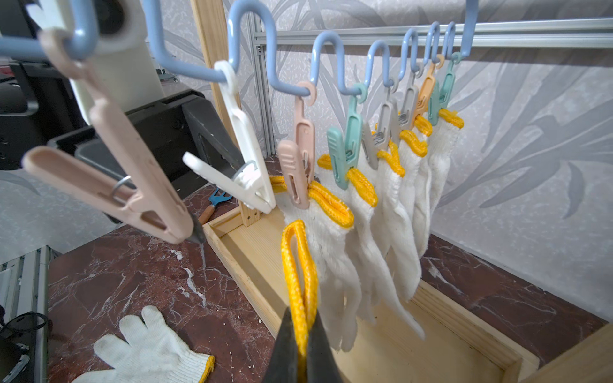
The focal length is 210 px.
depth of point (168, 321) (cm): 40.2
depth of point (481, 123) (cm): 41.3
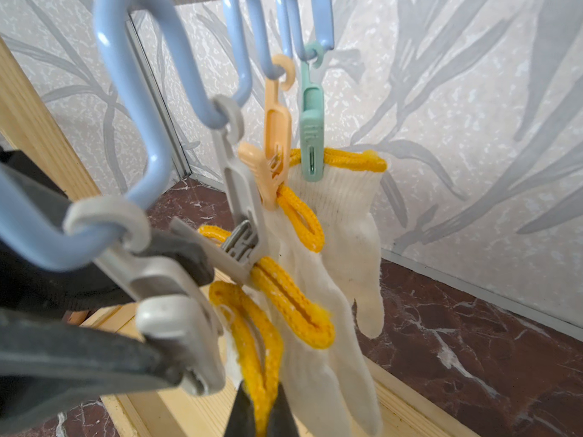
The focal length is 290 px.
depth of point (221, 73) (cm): 52.2
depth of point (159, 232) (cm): 7.1
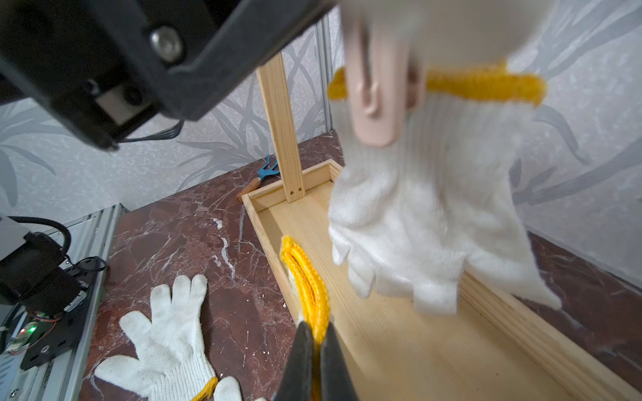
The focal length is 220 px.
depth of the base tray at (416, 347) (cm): 28.5
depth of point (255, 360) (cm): 30.6
